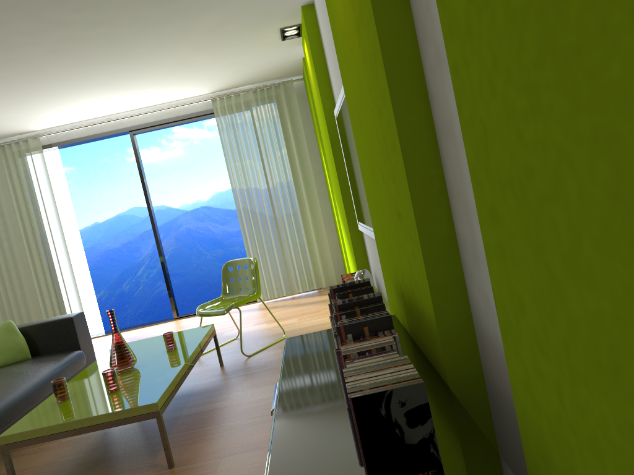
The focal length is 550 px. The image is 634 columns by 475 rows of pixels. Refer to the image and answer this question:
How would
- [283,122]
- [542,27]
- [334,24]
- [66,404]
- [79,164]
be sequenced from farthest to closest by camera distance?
1. [79,164]
2. [283,122]
3. [66,404]
4. [334,24]
5. [542,27]

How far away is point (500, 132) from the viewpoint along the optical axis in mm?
748

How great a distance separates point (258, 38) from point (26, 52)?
6.09ft

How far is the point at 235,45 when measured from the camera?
4915 millimetres

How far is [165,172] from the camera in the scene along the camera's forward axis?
12836mm

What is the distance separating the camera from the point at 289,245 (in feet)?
22.4

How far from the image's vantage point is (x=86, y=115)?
6.35 metres

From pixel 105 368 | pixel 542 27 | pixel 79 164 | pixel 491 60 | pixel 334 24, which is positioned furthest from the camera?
pixel 79 164

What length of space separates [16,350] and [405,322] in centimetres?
359

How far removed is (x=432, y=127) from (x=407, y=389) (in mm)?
728

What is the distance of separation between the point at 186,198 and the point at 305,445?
12046mm

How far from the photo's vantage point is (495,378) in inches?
56.4

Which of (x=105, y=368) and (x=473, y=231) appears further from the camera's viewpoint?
(x=105, y=368)

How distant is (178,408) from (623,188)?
3.54 meters

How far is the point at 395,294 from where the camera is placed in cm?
230

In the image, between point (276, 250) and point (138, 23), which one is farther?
point (276, 250)

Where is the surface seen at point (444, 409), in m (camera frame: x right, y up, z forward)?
(0.32, -0.44, 1.40)

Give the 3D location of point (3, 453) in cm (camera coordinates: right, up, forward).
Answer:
(-155, -107, 272)

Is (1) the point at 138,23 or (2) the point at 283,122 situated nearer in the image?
(1) the point at 138,23

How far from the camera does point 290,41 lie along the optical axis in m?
5.15

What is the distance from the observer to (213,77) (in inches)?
232

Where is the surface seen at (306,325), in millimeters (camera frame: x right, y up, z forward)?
(-96, -827, 5148)

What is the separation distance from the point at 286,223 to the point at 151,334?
2055mm
